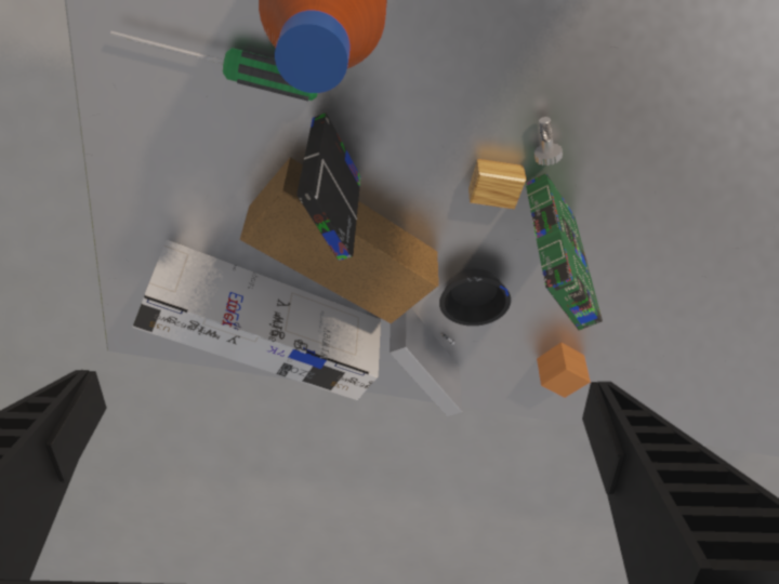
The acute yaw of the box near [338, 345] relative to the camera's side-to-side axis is 28 deg.
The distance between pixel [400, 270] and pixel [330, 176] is 11 cm.
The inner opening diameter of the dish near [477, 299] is 5 cm.
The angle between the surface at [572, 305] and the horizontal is 0 deg.
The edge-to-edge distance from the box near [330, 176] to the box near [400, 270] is 1 cm.
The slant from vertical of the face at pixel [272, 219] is 90 deg.
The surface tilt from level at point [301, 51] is 0 deg.
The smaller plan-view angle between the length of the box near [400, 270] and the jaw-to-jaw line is 38 deg.
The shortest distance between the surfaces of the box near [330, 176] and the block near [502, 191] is 8 cm.
